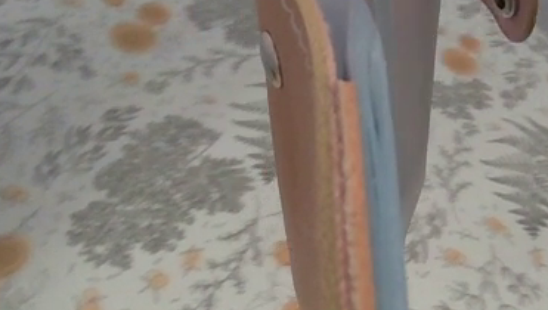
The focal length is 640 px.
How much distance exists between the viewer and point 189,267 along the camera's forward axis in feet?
1.464

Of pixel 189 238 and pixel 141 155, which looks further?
pixel 141 155

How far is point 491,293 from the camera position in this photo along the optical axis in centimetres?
47.6

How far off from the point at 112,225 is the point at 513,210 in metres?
0.329

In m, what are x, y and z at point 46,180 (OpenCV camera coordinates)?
(-0.159, 0.019, 0.474)

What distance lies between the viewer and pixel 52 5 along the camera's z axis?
600 mm

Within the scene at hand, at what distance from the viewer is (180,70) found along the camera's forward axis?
1.890 feet

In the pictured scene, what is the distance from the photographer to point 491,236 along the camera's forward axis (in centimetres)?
51.3

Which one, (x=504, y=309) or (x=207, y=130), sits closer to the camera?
(x=504, y=309)

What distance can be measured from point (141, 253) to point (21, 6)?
27.3cm

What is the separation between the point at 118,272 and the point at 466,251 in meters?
0.264

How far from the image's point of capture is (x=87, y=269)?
432 millimetres

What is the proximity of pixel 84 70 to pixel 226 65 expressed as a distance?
0.391ft

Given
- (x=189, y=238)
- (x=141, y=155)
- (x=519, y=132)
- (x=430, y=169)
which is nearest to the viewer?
(x=189, y=238)

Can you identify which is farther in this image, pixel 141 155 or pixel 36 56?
pixel 36 56

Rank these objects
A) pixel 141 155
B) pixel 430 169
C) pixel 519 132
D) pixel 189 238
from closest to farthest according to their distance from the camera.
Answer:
pixel 189 238
pixel 141 155
pixel 430 169
pixel 519 132

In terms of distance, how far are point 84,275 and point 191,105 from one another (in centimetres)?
17.8

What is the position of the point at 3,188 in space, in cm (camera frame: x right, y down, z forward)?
(-18.4, 2.4, 46.4)

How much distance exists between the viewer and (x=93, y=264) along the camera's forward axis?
17.14 inches

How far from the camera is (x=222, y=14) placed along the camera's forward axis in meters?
0.640

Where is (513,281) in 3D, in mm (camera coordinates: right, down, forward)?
(191, 101, 486)

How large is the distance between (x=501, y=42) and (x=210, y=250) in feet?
1.429

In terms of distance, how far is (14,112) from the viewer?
1.672ft
